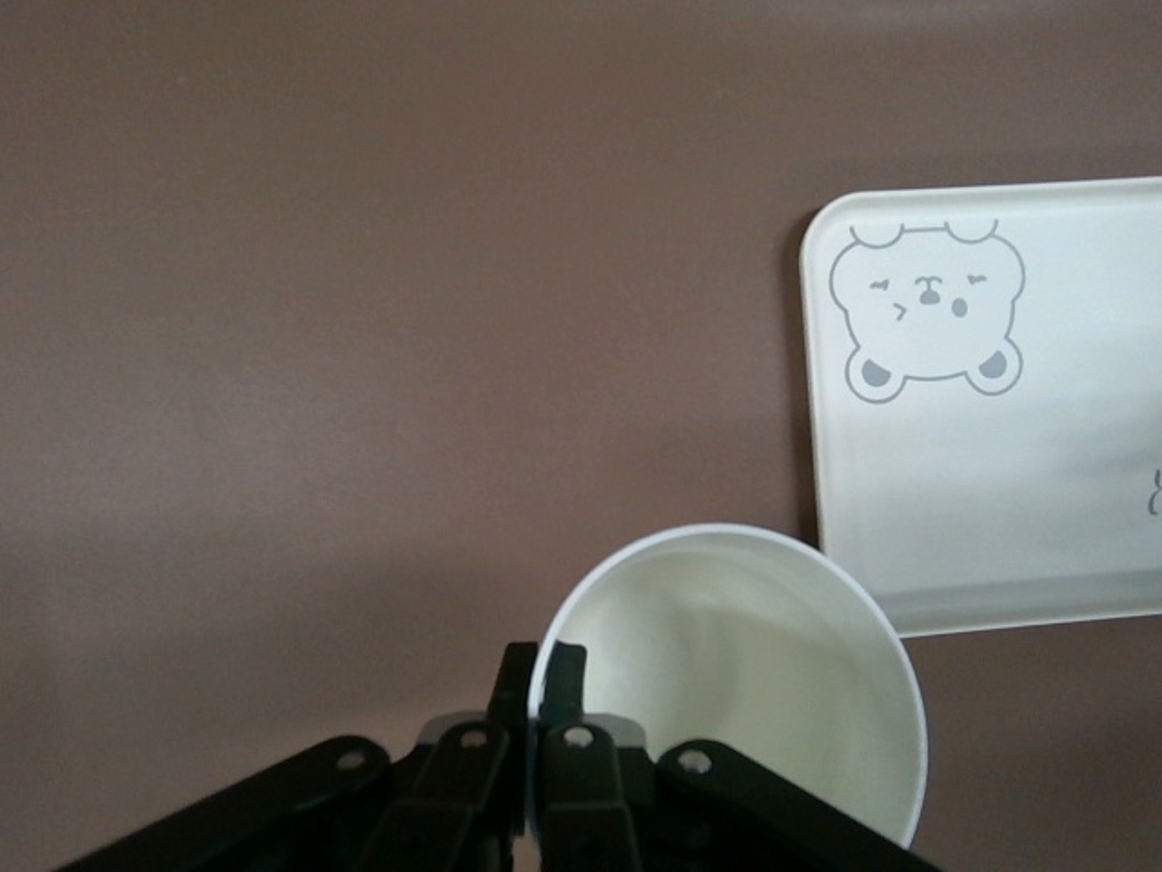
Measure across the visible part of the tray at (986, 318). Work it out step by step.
Physical span ≈ 22.2 cm
Opposite edges: (979, 187), (1002, 626)
Span in the image = sqrt((1002 - 979)^2 + (626 - 187)^2) = 440 px
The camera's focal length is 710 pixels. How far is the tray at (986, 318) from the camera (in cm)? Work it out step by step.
Depth = focal length * physical span / span in the image = 710 * 22.2 / 440 = 35.8 cm
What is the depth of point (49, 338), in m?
0.338
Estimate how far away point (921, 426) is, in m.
0.356
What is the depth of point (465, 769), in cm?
11.0
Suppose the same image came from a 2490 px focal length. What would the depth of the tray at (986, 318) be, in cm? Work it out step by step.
Depth = focal length * physical span / span in the image = 2490 * 22.2 / 440 = 125.6 cm
